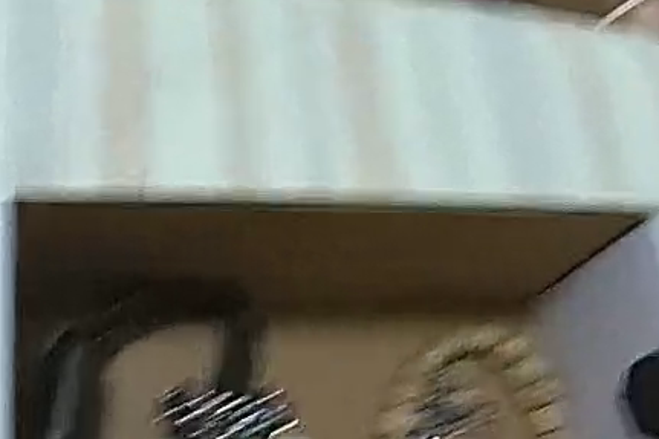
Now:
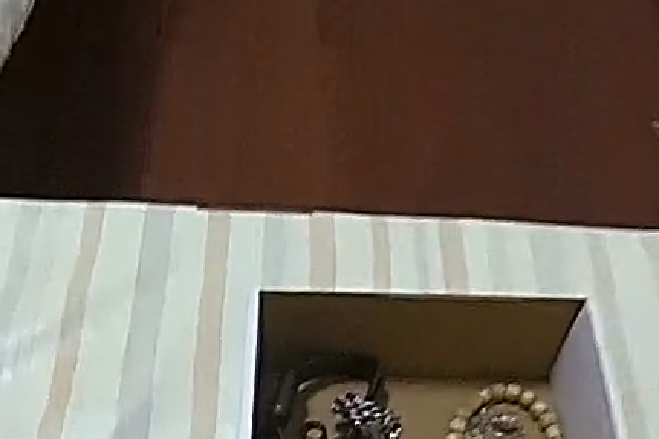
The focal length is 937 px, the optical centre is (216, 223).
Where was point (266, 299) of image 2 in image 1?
[39, 205]
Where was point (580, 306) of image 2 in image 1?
[631, 224]
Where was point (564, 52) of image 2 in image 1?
out of view
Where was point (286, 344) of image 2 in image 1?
[63, 278]
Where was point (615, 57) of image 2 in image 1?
out of view
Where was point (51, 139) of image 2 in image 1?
out of view
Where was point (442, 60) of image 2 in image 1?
out of view
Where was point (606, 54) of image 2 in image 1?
out of view
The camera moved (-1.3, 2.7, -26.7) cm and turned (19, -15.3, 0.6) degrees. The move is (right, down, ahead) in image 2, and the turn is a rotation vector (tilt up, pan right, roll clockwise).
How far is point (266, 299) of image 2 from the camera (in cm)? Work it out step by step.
In image 1: (39, 205)
Lens distortion: small
Without the rotation = (39, 205) rotated by (-19, 15.3, -0.6) degrees = (293, 526)
Disparity in y = 526 − 299 = 227 px
Pixels from centre = 526 − 223 = 303 px
Depth = (focal length × move down − pixels from centre × move ahead) ÷ disparity = (937 × 2.7 − 303 × (-26.7)) ÷ 227 = (2529.9 − (-8090.1)) ÷ 227 = 10620 ÷ 227 = 46.8 cm
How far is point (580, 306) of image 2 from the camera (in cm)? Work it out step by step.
In image 1: (631, 224)
Lens distortion: too large to triangulate
Depth by eye ≈ 45.6 cm
